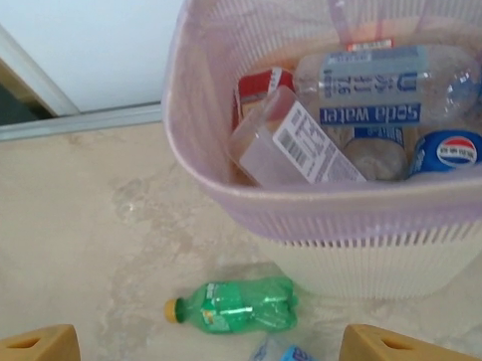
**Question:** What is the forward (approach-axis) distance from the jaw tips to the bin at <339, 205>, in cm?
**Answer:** 11.2 cm

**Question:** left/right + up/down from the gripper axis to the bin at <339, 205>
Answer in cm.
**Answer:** 6.6 cm right / 2.0 cm down

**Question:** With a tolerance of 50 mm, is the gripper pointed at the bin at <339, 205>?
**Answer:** no

